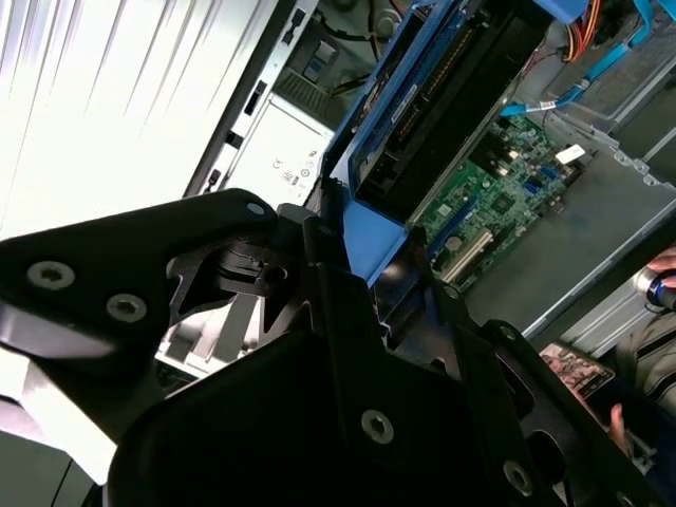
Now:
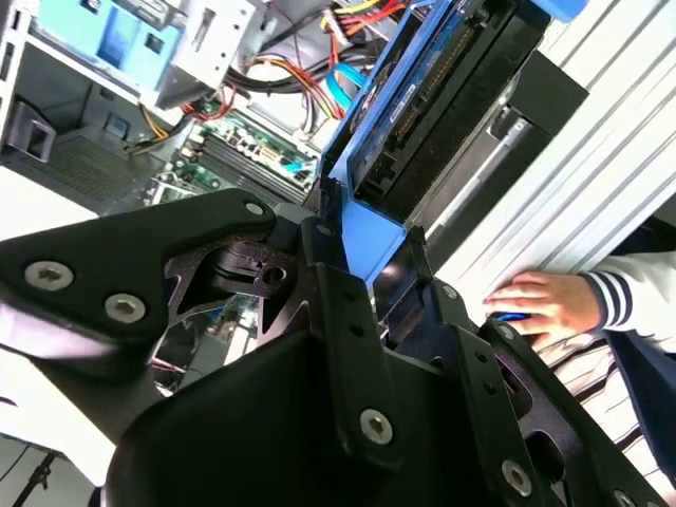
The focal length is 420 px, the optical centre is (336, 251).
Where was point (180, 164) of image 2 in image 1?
hidden
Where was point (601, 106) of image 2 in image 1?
out of view
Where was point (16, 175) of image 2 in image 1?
[285, 102]
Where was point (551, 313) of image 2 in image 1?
out of view
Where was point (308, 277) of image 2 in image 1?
on the gripper
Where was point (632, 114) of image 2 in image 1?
out of view
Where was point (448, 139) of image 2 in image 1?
moved
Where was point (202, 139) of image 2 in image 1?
hidden
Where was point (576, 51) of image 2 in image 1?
out of view
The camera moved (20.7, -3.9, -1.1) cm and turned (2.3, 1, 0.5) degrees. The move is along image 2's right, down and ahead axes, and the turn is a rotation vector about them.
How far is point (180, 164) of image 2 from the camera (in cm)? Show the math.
In image 1: hidden, so can't triangulate
Depth ≈ 46.1 cm
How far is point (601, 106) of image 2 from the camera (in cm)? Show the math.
In image 1: out of view, so can't triangulate
Depth ≈ 44.3 cm
